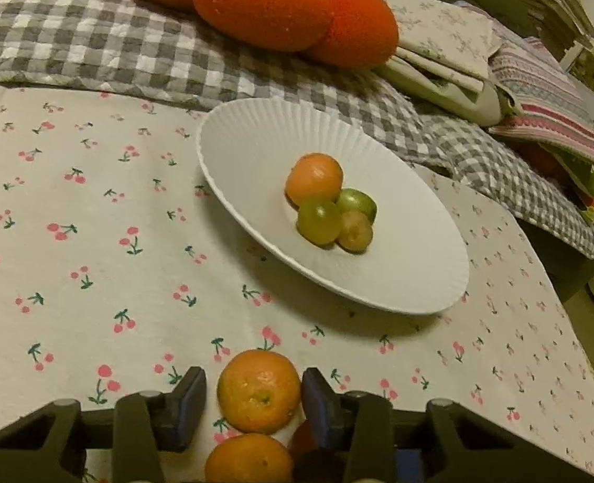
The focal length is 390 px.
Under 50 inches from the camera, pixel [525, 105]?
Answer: Yes.
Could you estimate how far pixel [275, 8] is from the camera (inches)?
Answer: Maybe 11.7 inches.
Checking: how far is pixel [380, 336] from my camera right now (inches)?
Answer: 9.1 inches, roughly.
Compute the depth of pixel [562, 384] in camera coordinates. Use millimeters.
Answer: Around 301 millimeters.
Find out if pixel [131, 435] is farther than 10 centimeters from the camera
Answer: No.
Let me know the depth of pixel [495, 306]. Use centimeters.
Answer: Looks like 32.9 centimeters.
